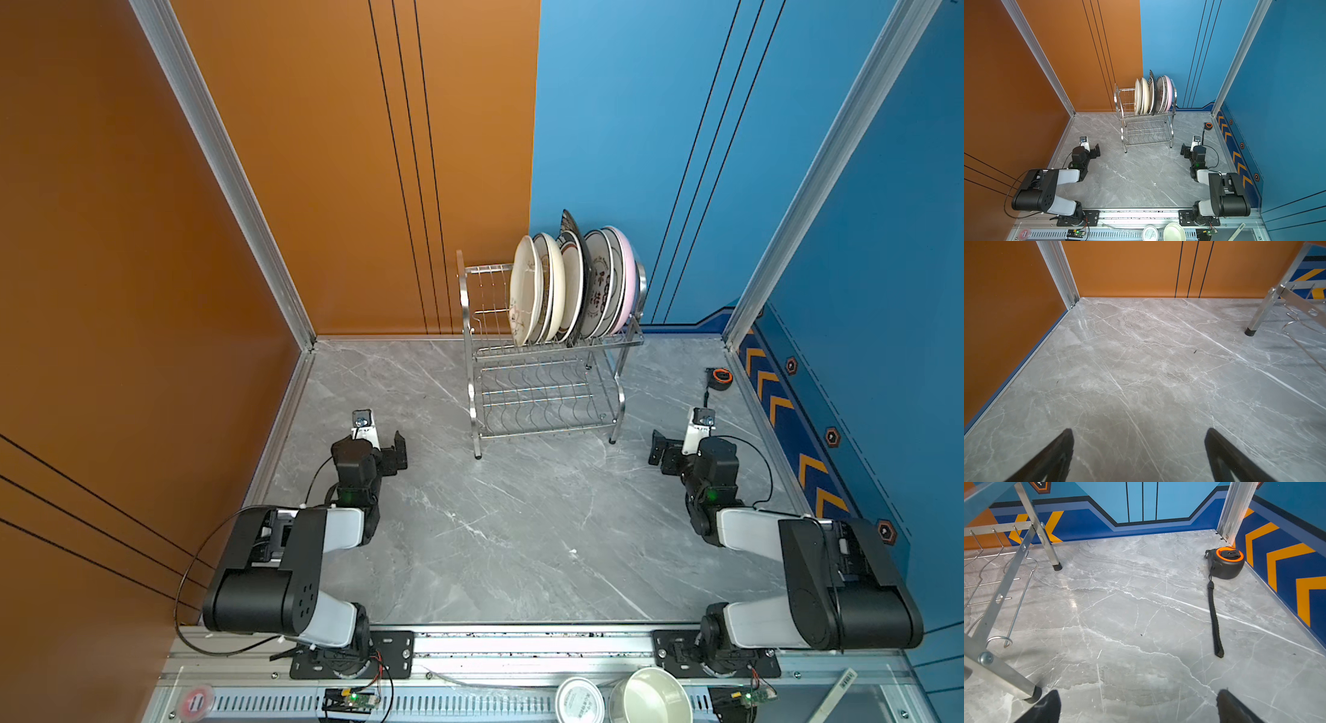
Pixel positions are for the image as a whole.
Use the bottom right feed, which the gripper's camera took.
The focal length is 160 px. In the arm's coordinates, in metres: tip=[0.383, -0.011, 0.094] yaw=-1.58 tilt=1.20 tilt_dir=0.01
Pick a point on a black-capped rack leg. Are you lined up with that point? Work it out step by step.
Black-capped rack leg: at (1033, 695)
Going straight down, the gripper lands at: (1139, 722)
Gap right in the picture ≈ -0.111 m
Gap up in the picture ≈ 0.022 m
Picture right, in the arm's axes = (cos(yaw), sin(yaw)) = (cos(-1.58), sin(-1.58)) = (-0.009, -1.000)
Picture up, in the arm's axes = (-sin(yaw), cos(yaw)) = (1.000, -0.009)
Move = gap right * picture right + gap up * picture up = -0.111 * (-0.009, -1.000) + 0.022 * (1.000, -0.009) = (0.023, 0.111) m
Goal = tip + move = (0.383, -0.011) + (0.023, 0.111) = (0.406, 0.100) m
Distance to move = sqrt(0.023^2 + 0.111^2) = 0.113 m
Lined up (within 0.02 m)? 0.113 >= 0.02, so no
